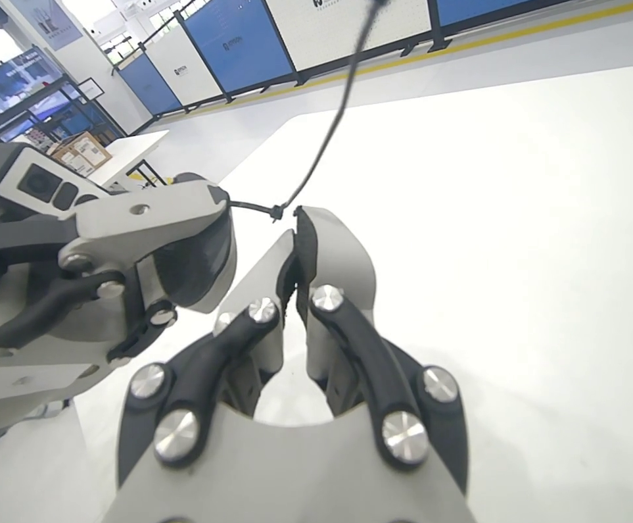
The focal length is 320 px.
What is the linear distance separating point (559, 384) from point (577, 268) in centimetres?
8.1

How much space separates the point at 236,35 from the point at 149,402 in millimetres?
3270

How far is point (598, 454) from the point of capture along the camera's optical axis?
0.157 metres

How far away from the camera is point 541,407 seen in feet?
0.573

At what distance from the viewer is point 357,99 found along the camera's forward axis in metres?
1.862

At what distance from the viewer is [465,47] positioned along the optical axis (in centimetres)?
170.5

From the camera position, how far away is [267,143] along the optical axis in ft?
1.822

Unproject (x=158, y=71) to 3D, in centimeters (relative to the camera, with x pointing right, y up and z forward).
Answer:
(-187.1, 227.7, 318.9)

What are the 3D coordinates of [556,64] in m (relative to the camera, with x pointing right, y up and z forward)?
(1.086, 0.900, 1.307)

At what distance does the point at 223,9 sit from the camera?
7.616ft

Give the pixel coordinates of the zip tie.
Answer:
[332,130]

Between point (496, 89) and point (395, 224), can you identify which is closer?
point (395, 224)

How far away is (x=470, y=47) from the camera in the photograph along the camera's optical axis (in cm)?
168.2

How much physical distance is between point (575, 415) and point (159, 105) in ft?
15.186

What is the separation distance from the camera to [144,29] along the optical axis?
14.044ft

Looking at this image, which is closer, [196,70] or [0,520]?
[0,520]

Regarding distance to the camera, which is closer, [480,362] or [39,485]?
[480,362]

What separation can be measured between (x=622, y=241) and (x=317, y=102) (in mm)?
2186
